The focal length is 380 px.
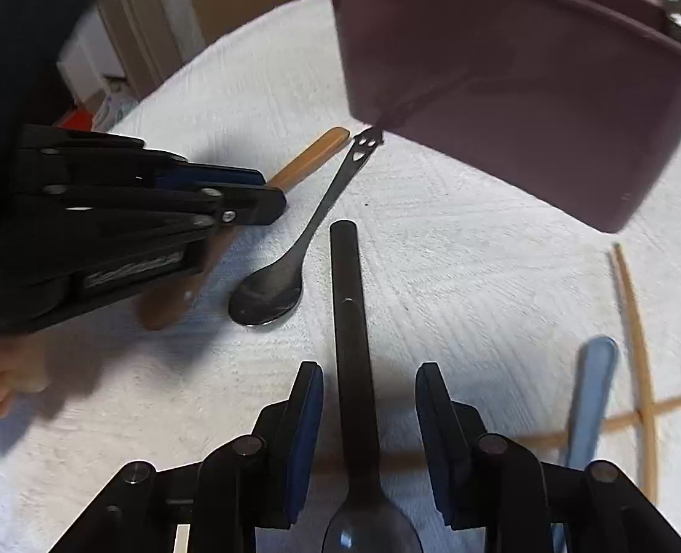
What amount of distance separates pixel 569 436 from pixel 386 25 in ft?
0.621

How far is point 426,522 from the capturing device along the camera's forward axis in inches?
4.10

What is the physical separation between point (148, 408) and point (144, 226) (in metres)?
0.083

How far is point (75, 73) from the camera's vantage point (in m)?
1.302

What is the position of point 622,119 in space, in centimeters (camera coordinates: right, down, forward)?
(10.8, -6.1, 10.7)

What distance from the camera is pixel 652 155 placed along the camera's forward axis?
0.108 m

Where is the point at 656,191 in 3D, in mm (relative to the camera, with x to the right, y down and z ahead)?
(184, -51, 161)

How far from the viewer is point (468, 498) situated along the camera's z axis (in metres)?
0.061

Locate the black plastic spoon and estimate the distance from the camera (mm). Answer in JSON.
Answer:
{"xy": [355, 381], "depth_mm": 132}

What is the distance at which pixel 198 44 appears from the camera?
0.597 meters

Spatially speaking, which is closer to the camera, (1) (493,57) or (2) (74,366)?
(1) (493,57)

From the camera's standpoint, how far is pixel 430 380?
0.100 meters

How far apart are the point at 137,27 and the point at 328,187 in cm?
59.3

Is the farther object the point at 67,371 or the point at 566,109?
the point at 67,371

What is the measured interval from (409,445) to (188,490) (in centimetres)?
7.9

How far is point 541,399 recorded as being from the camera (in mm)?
119

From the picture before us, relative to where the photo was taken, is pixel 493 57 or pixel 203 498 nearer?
pixel 203 498

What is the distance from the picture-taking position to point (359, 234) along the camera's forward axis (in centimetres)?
17.0
